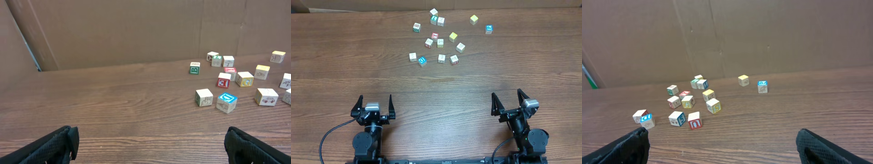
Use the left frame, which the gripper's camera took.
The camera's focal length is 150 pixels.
<question>How far away does the plain cardboard wall at pixel (136,31) sit from the point where this was shot?</question>
<answer>58.1 cm</answer>
<question>Kindly provide the distance between the surface at (131,94) and the plain cardboard wall at pixel (136,31).</question>
<answer>27.7 cm</answer>
<question>Please give distance of the surface at (148,138) from the surface at (131,92).</question>
<answer>17.2 cm</answer>
